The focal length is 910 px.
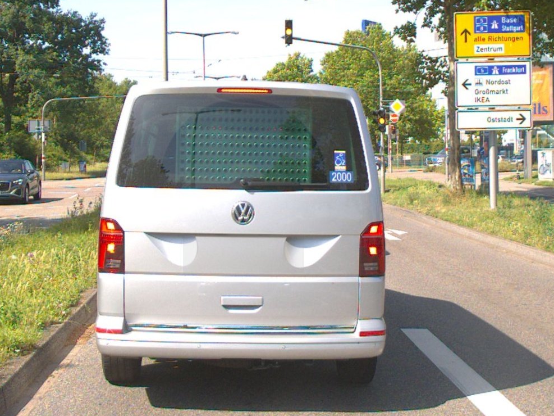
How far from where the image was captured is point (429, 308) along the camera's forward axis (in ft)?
30.6

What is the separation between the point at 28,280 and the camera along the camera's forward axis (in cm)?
860

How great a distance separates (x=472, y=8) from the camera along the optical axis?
86.1 ft

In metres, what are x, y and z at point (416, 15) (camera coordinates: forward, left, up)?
(27.33, -4.24, 5.56)

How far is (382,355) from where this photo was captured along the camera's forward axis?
5.38 m

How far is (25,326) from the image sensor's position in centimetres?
698

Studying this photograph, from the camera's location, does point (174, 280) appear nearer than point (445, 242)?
Yes

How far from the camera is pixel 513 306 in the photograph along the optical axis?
31.4ft

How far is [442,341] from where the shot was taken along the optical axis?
7.66 metres

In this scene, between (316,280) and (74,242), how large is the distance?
7.93m

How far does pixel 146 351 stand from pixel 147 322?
0.16 meters

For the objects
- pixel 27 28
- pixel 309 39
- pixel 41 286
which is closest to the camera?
pixel 41 286

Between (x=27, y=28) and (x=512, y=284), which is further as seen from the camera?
(x=27, y=28)

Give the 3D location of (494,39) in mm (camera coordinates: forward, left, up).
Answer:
(23320, -5612, 4138)

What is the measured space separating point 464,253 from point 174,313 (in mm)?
10123

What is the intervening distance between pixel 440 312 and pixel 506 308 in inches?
30.5

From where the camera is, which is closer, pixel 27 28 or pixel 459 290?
pixel 459 290

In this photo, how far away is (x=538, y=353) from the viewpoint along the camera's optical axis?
287 inches

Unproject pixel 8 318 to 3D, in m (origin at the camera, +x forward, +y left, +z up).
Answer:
(6.89, 2.04, -0.79)

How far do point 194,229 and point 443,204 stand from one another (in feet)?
67.2

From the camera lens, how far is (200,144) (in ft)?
17.8

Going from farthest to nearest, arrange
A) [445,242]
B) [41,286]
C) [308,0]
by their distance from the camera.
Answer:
[308,0], [445,242], [41,286]

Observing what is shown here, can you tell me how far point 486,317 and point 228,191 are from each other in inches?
172
